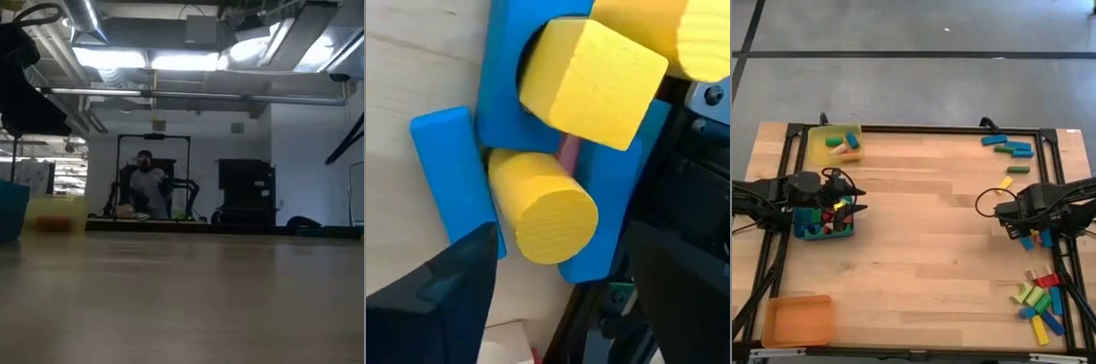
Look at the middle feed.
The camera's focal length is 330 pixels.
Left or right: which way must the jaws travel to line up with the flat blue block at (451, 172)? left
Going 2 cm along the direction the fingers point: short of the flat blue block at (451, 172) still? Yep
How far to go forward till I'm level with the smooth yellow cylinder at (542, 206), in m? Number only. 0.007
